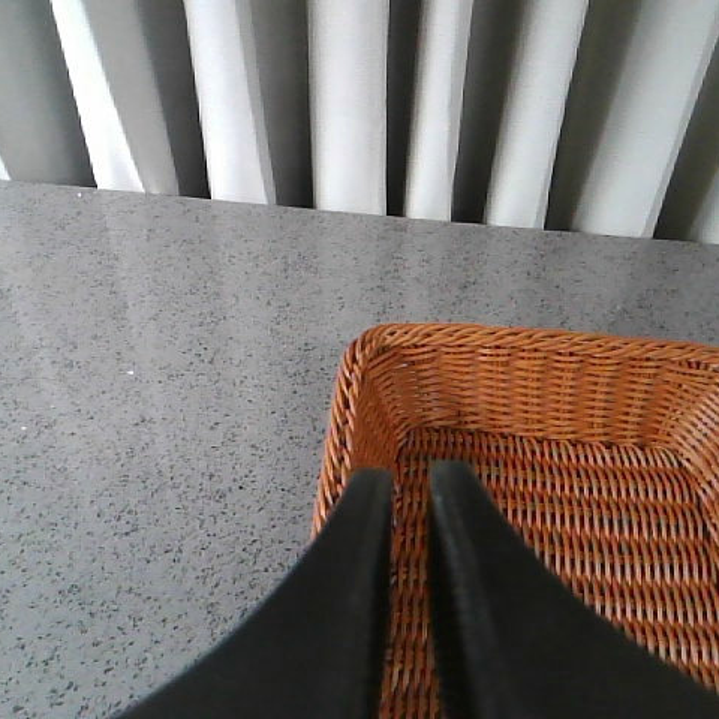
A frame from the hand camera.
Quick check: fingertips to the brown wicker basket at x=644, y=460, along the approach axis, how far?
28.2 centimetres.
Lateral offset, tool tip to the brown wicker basket?
13.2 centimetres right.
